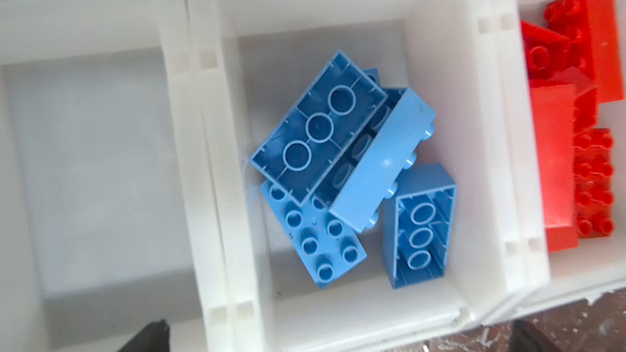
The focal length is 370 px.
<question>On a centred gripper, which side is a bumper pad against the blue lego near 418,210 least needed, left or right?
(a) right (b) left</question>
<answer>b</answer>
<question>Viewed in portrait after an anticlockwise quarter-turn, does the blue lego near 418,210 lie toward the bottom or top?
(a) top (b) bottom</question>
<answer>a</answer>
